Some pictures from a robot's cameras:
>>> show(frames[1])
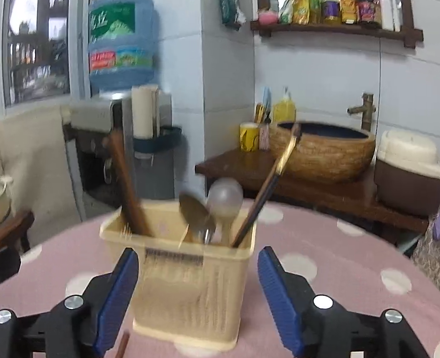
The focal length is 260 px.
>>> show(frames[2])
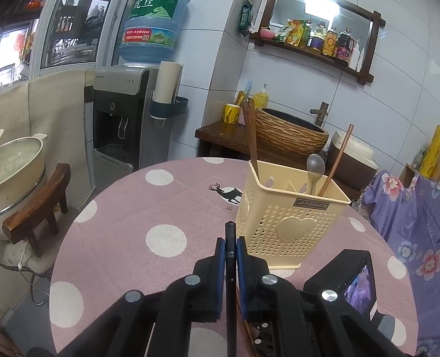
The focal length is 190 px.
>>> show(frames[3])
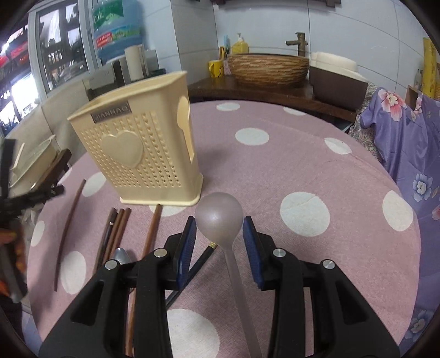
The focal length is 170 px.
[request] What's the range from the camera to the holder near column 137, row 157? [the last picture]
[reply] About 6.6 inches.
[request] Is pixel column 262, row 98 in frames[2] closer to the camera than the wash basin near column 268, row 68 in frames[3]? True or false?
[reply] False.
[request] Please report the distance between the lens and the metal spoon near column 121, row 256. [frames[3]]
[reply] About 6.1 inches.
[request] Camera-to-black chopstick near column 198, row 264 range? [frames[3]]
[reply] About 6.3 inches.
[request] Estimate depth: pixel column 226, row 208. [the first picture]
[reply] About 10.3 inches.
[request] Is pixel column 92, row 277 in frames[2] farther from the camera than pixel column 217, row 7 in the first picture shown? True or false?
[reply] False.
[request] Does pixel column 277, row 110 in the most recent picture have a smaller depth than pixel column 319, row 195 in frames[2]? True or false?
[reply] False.
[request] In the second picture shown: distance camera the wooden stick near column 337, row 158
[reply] About 10.7 inches.
